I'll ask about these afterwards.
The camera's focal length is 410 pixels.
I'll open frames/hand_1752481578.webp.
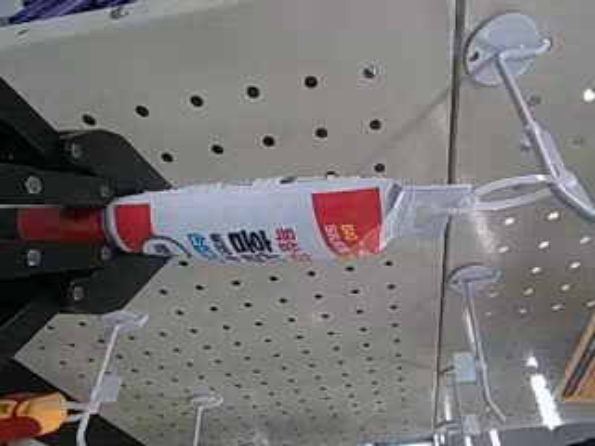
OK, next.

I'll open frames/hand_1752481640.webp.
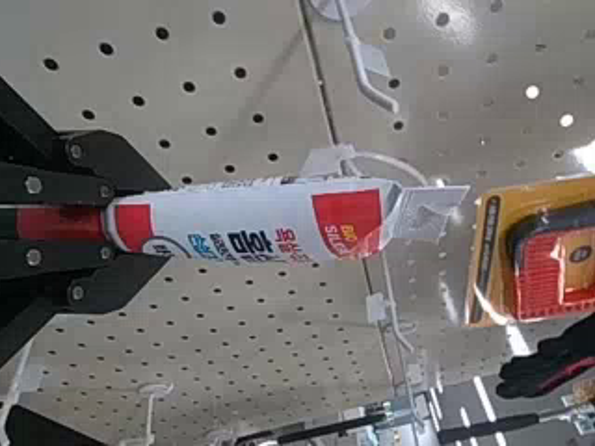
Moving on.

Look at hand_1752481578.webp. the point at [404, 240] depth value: 0.272 m
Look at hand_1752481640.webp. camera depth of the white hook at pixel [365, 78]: 0.139 m
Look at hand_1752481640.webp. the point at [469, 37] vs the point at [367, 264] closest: The point at [469, 37]
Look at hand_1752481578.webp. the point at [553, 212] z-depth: 0.251 m
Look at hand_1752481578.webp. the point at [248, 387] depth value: 0.442 m
